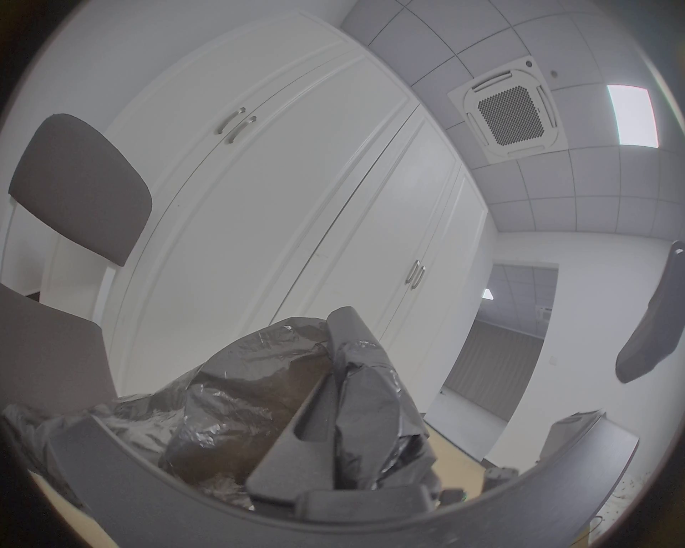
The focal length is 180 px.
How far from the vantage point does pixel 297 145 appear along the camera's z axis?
0.464m

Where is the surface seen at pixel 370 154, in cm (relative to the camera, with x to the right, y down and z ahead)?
(10.1, -41.9, 57.0)

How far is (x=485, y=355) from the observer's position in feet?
14.295

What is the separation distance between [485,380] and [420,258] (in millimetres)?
5890

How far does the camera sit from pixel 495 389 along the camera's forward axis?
3656mm

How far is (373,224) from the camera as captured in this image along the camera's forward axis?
1.983ft

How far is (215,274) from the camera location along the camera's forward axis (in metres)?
0.417

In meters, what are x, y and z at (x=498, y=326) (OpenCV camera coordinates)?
(4.744, 1.579, 4.433)

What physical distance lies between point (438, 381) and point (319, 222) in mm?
2470

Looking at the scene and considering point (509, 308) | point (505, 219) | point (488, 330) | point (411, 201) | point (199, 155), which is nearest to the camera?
point (199, 155)

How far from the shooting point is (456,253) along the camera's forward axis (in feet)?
2.753

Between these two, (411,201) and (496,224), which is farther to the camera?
(496,224)

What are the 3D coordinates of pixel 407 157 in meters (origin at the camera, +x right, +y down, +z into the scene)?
(0.260, -0.468, 0.638)

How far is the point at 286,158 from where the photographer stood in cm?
45.6

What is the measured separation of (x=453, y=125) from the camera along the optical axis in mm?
1328

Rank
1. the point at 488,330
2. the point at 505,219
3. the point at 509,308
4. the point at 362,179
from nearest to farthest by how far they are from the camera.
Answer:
the point at 362,179 → the point at 505,219 → the point at 509,308 → the point at 488,330

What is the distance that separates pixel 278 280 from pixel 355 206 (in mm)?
328

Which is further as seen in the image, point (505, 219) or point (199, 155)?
point (505, 219)

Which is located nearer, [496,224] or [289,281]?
[289,281]

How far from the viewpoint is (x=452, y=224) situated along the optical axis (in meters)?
0.802

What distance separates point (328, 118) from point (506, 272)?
381.1 cm

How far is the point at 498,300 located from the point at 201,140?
17.526ft

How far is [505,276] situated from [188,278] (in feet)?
13.942
